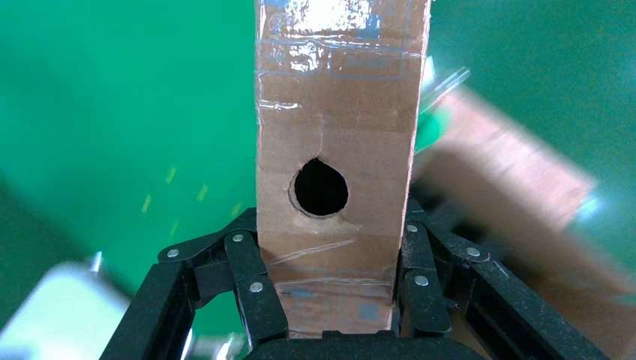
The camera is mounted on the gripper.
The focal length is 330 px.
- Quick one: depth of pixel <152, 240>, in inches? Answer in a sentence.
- From where the picture was taken, pixel <152, 240> is about 20.8 inches away.
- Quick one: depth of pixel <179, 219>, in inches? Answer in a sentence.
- From where the picture was taken, pixel <179, 219> is about 20.5 inches away.
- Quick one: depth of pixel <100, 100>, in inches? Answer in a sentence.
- From where the picture was taken, pixel <100, 100> is about 20.2 inches away.
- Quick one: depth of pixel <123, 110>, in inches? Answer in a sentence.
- From where the picture was taken, pixel <123, 110> is about 20.2 inches away.
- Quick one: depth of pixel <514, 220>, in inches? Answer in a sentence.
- From where the picture was taken, pixel <514, 220> is about 18.7 inches away.
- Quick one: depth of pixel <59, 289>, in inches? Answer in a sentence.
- From where the picture was taken, pixel <59, 289> is about 21.1 inches away.
